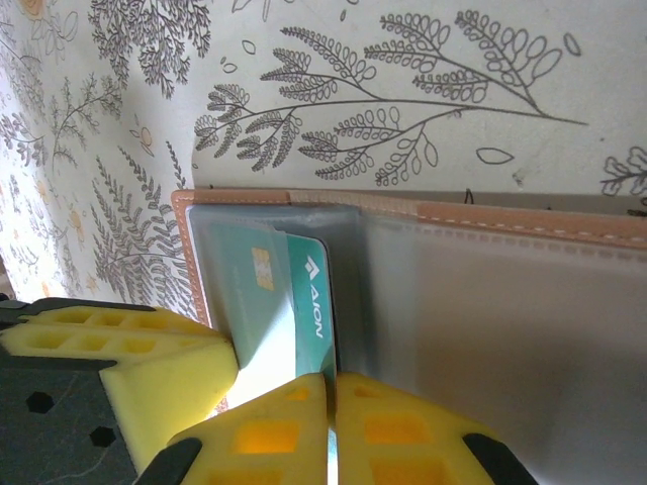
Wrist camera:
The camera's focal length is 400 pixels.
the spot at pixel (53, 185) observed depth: 0.255m.
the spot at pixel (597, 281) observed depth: 0.066m.
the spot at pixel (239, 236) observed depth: 0.118m.
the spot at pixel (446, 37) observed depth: 0.072m.
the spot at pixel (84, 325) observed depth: 0.123m.
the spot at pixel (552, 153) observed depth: 0.066m.
